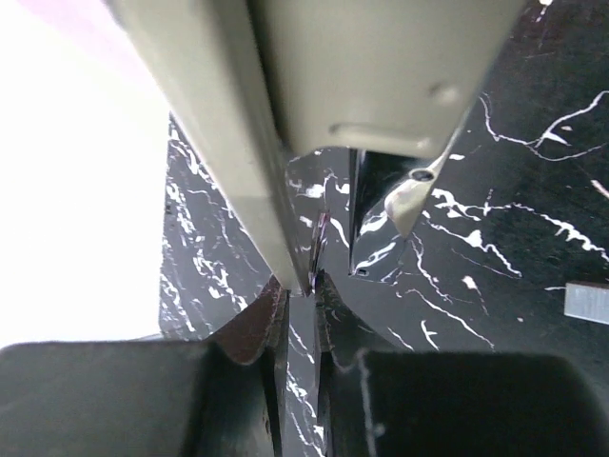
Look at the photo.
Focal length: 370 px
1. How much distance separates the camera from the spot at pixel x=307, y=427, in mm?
About 299 millimetres.
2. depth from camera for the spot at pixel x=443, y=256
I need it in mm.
About 183 millimetres.
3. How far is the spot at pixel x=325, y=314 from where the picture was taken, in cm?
About 9.8 centimetres.
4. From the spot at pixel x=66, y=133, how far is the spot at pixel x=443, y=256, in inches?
About 17.9 inches.
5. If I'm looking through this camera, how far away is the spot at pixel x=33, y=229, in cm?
About 46.8 centimetres.
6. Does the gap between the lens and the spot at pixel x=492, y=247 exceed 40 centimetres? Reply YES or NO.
NO.
